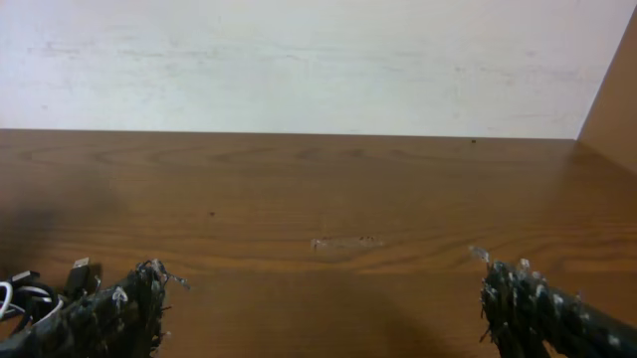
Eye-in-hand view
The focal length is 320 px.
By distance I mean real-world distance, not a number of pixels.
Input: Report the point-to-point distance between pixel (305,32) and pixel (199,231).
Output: Close to 14.2 inches.
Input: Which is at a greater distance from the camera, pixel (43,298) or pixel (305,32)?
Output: Pixel (305,32) sits farther back.
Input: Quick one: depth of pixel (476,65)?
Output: That's 22.4 inches.
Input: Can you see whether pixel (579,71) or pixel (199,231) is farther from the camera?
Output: Pixel (579,71) is further away.
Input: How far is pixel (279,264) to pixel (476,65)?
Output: It's about 19.4 inches.
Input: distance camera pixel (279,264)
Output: That's 13.1 inches.
